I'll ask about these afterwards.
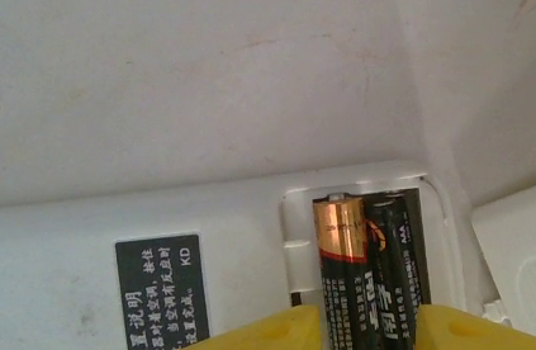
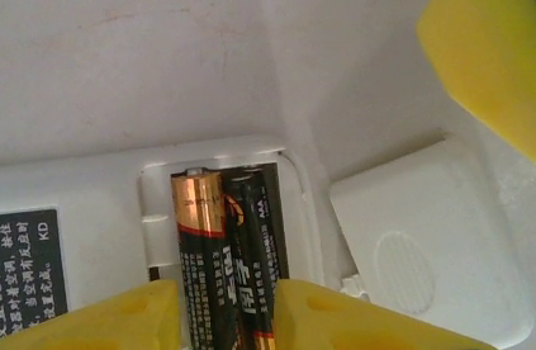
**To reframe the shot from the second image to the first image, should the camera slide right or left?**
left

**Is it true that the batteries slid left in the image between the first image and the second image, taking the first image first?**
yes

